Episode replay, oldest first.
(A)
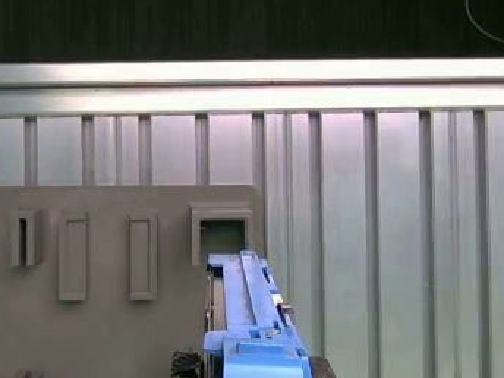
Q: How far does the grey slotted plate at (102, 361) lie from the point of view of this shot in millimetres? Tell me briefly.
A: Maybe 399 mm.
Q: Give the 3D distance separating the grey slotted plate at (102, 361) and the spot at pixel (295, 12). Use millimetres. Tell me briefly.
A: About 994 mm.
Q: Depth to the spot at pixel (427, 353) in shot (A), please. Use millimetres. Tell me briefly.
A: Estimated at 432 mm.
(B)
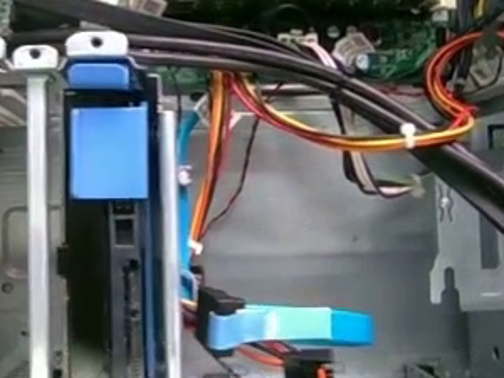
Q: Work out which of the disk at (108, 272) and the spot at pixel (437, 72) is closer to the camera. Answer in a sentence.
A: That's the disk at (108, 272).
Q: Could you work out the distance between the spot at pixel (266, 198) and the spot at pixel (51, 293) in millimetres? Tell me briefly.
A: roughly 176 mm
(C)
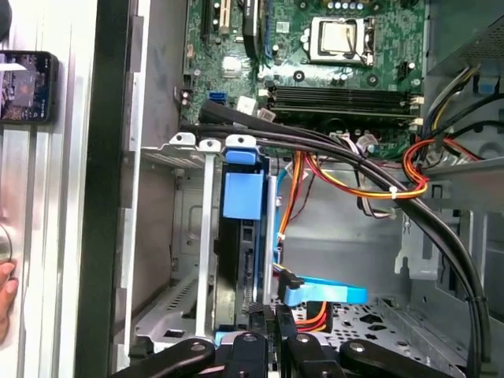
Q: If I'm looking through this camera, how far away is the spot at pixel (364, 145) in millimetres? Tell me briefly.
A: 305 mm or so.
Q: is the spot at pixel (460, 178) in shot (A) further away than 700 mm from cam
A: no
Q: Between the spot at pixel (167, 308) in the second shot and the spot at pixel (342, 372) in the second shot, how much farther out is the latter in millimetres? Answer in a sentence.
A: My estimate is 154 mm.
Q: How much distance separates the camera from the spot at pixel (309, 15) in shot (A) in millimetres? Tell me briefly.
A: Roughly 1239 mm from the viewpoint.
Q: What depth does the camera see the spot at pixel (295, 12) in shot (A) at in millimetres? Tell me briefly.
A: Estimated at 1236 mm.
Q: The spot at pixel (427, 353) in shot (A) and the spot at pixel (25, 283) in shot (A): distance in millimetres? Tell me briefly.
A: Around 286 mm, point to point.
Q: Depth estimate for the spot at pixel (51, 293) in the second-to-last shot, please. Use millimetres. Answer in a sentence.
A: Its depth is about 189 mm.
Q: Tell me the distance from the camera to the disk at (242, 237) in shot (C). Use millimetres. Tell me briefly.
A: 183 mm.
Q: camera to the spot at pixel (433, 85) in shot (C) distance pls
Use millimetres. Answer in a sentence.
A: It's about 322 mm away.
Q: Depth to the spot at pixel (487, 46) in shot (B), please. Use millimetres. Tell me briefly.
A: Roughly 307 mm.
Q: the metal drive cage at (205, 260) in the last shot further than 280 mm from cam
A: no
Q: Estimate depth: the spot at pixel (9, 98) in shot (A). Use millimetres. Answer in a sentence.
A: The depth is 390 mm.
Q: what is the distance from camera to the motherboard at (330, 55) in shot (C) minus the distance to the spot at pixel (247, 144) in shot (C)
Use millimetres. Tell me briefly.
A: 134 mm behind.
